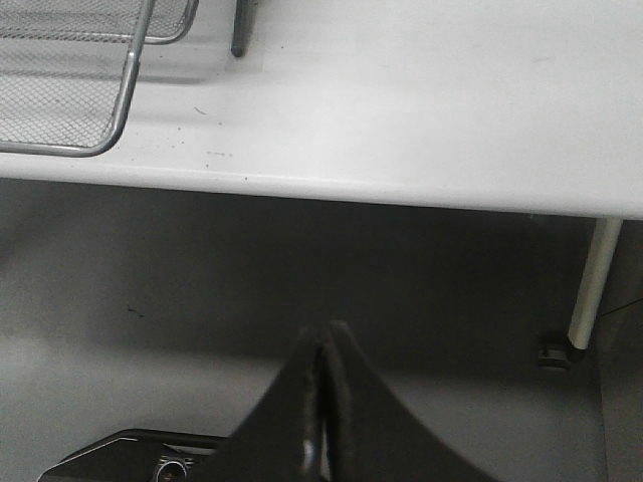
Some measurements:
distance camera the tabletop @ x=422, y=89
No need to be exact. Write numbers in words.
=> three hundred ninety-two millimetres
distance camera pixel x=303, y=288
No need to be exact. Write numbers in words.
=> one thousand one hundred millimetres
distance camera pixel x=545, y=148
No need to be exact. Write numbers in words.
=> three hundred sixty-nine millimetres
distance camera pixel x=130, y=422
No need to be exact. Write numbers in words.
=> one thousand nineteen millimetres
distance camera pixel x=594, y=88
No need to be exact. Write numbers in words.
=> three hundred eighty-five millimetres
